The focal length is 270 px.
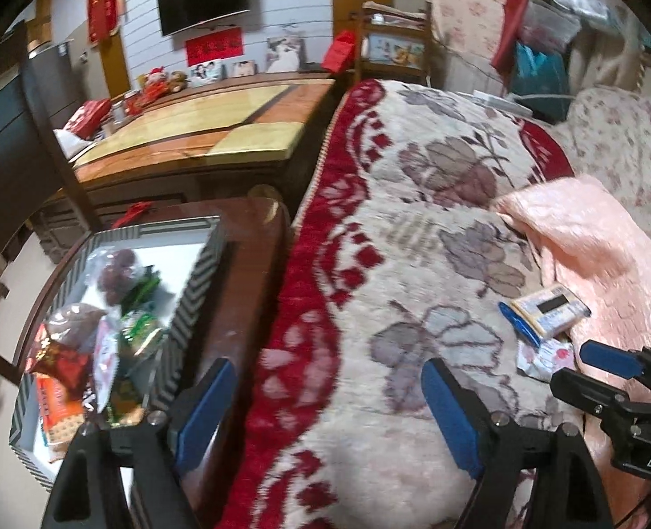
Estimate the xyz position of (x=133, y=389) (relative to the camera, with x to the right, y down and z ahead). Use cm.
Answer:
(-17.0, 10.5, 17.7)

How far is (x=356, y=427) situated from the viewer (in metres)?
0.18

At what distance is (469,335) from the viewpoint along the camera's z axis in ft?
0.75

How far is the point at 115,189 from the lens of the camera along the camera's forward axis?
58.0 centimetres

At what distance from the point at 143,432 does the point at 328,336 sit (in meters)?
0.19

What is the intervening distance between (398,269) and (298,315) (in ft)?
0.38

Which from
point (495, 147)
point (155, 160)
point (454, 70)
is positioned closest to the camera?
point (495, 147)

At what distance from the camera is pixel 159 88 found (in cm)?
153.9

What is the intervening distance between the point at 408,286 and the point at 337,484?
0.643ft

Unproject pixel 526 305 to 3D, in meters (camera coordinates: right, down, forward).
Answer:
(0.209, 0.038, 0.225)

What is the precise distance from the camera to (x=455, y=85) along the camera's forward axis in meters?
1.08

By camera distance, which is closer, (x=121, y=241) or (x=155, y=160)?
(x=121, y=241)

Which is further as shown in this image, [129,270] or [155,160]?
[155,160]

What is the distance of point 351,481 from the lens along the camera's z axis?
15.1 centimetres

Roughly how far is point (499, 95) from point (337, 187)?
3.730ft

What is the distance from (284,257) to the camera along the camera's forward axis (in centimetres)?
31.4

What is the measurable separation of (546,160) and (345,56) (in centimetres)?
124.6

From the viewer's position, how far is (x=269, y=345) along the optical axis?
24.3cm

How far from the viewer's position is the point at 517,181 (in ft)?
1.23

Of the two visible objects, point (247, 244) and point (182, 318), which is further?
point (247, 244)

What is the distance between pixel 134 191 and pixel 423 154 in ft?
2.29

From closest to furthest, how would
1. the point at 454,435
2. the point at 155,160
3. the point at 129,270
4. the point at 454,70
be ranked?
the point at 454,435, the point at 129,270, the point at 155,160, the point at 454,70

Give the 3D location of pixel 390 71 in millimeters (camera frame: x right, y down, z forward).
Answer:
(316, -979, 1094)
